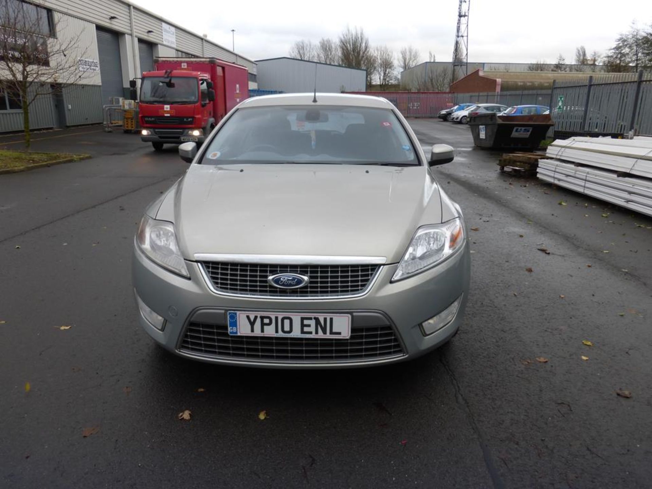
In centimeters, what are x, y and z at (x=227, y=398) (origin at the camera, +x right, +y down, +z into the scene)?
(-55, 85, 285)

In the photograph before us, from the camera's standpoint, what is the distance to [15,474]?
7.36 feet

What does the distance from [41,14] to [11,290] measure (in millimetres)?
24545

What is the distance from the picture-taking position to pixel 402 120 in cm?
453

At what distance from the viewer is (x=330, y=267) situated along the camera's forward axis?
99.7 inches

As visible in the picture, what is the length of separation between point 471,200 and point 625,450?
718cm

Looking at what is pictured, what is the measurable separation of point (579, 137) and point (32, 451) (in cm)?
1112

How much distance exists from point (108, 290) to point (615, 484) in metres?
3.93

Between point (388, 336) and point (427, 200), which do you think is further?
point (427, 200)

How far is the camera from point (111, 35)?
100ft

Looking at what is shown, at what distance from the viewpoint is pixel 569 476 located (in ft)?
7.48

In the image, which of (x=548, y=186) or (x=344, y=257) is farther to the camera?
(x=548, y=186)

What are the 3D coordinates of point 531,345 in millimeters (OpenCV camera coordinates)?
(1408, 693, 3529)

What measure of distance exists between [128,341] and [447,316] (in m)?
2.15

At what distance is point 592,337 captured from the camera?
3.68 meters

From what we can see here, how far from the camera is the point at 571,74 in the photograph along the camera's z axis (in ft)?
197

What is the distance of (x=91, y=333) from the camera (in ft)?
11.9

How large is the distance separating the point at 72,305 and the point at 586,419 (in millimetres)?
3734

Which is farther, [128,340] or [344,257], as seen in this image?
[128,340]

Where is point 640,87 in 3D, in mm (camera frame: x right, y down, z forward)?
(8284, -4135, 13547)

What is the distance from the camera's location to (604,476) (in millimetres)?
2277

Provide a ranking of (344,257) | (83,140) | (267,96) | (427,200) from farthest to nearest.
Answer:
(83,140), (267,96), (427,200), (344,257)

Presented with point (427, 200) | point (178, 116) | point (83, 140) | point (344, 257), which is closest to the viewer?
point (344, 257)
